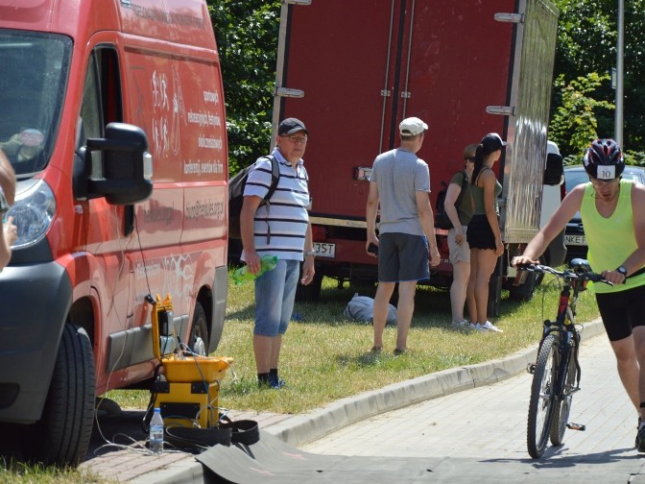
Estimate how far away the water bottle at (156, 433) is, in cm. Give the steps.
Edges: (157, 406), (155, 454)
Actual size ≈ 25.1 cm
Size in the image = √((157 − 155)² + (454 − 406)²) = 48 px
Focal length ≈ 2810 px
Depth = focal length × actual size / size in the image = 2810 × 25.1 / 48 = 1469.4 cm
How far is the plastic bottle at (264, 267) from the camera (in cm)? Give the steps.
Edges: (232, 280), (278, 259)
Actual size ≈ 34.3 cm
Size in the image = √((278 − 232)² + (280 − 259)²) = 51 px
Depth = focal length × actual size / size in the image = 2810 × 34.3 / 51 = 1889.9 cm
